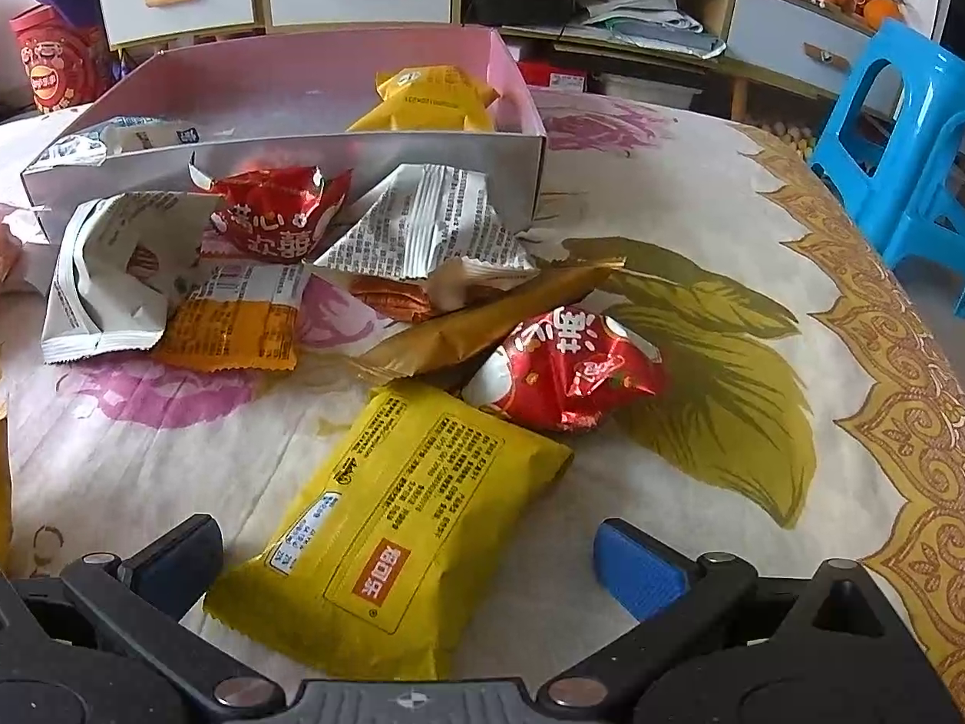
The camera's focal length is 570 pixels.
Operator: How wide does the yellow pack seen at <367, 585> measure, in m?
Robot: About 0.050m.
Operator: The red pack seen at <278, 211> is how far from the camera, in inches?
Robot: About 8.0in.
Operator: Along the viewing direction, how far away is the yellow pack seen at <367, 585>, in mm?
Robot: About 120mm.
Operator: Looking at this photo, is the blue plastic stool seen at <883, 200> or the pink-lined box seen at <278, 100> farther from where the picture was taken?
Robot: The blue plastic stool.
